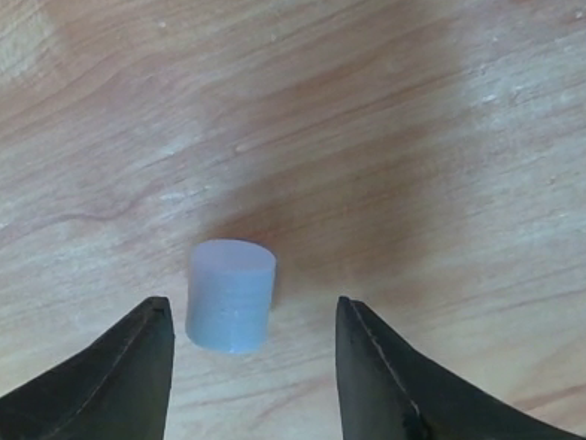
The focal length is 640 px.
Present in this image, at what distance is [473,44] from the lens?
0.449 feet

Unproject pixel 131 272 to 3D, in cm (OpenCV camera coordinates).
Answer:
(-4.2, 1.4, 16.3)

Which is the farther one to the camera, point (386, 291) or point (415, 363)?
point (386, 291)

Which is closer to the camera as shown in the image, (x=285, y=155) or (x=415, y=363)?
(x=415, y=363)

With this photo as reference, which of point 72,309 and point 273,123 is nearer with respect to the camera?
point 273,123

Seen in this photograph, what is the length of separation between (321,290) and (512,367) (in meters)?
0.050

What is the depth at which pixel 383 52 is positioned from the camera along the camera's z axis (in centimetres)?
13.9

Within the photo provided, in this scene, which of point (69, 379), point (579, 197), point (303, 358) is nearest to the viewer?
point (69, 379)

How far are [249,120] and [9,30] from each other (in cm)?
6.1

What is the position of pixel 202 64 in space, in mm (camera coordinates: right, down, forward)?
(-21, -35, 145)

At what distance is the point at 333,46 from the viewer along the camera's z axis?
0.141 meters

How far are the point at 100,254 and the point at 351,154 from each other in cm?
6.9

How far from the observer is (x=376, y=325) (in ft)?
0.395

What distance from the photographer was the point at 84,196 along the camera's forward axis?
6.25 inches

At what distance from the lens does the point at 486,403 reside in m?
0.086

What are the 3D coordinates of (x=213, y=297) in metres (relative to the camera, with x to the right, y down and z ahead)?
(-0.018, 0.018, 0.146)

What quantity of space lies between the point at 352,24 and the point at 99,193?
0.073 metres

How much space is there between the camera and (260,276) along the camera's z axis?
5.80 inches

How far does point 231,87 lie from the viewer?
14.6 centimetres

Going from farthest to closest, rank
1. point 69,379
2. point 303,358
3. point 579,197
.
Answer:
point 303,358 → point 579,197 → point 69,379

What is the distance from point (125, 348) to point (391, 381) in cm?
4.4

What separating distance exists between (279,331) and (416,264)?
39 mm

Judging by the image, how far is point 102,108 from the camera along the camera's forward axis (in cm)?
15.1
